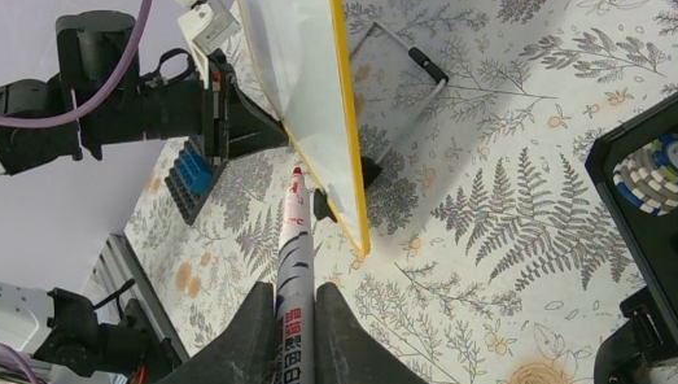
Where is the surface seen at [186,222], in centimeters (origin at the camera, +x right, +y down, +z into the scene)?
(-21.2, 4.2, 75.9)

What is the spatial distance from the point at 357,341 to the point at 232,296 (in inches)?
21.99

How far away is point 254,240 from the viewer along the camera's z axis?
0.637 meters

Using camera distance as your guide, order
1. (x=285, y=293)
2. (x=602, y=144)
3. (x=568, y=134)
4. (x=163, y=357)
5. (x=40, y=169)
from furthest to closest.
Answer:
(x=40, y=169)
(x=163, y=357)
(x=568, y=134)
(x=602, y=144)
(x=285, y=293)

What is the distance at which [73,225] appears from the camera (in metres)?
0.937

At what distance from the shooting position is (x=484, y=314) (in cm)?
40.0

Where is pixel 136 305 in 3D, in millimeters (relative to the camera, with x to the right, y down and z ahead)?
(-295, 165, 789)

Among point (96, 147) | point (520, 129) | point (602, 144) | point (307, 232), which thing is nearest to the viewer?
point (307, 232)

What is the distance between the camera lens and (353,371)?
8.4 centimetres

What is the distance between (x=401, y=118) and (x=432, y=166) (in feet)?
0.230

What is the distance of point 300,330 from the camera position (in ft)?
0.338

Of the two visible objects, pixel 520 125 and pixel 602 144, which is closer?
pixel 602 144

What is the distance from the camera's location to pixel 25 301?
24.18 inches

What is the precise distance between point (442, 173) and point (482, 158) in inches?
1.47

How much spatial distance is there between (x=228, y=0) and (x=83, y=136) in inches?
20.16

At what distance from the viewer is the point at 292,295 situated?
5.00 inches

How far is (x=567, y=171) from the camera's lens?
1.287ft

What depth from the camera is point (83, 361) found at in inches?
25.86

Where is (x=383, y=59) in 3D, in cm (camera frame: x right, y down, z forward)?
(4.3, -13.3, 57.8)

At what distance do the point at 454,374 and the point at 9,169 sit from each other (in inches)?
16.57

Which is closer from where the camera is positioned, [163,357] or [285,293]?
[285,293]

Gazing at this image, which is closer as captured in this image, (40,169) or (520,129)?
(520,129)

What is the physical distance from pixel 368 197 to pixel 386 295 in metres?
0.099
